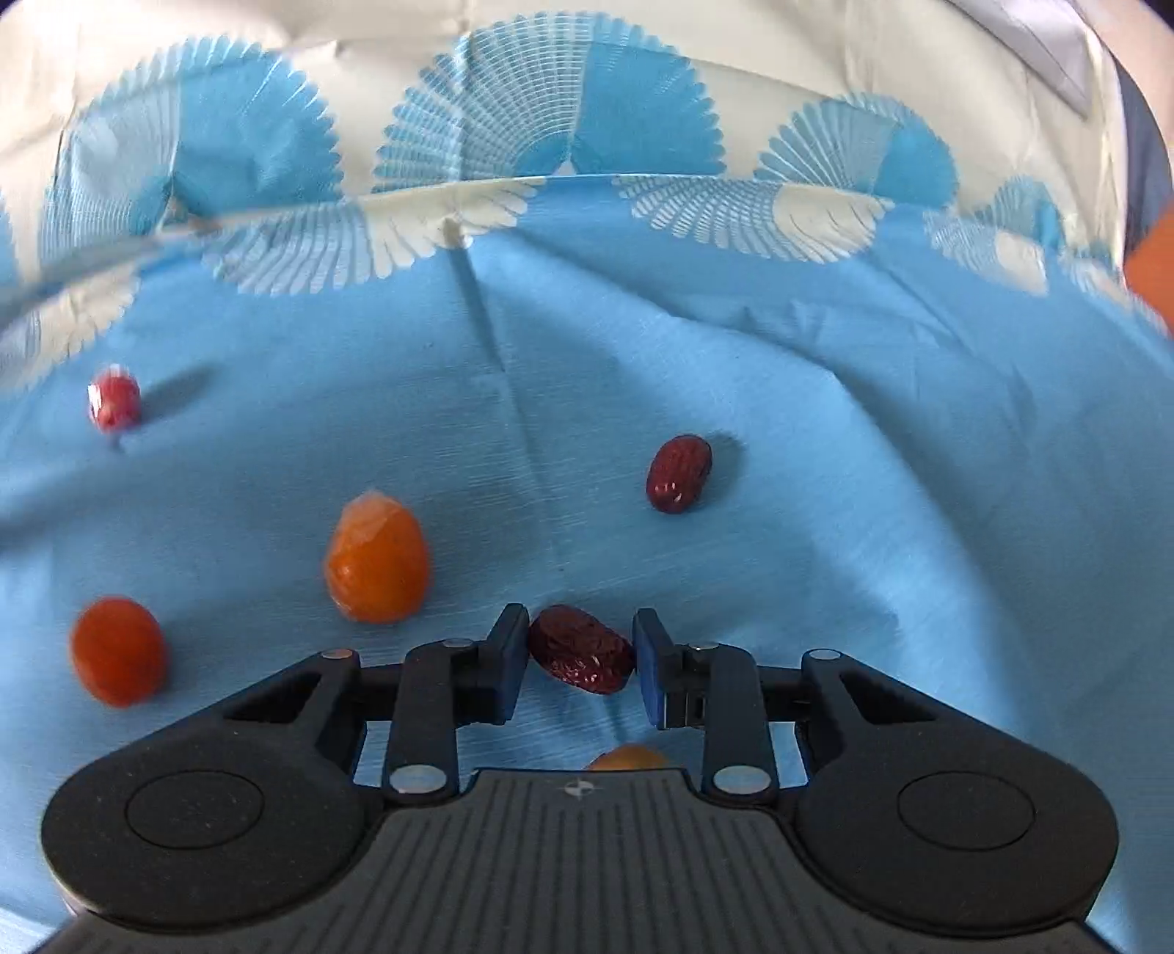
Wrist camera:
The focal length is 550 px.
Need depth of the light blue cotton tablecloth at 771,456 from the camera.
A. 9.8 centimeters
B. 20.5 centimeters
B.
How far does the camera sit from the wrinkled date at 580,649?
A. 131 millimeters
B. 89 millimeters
A.
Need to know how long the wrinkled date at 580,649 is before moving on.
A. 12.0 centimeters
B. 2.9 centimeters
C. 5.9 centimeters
B.
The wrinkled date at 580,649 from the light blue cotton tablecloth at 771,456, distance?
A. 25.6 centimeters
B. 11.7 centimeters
B.
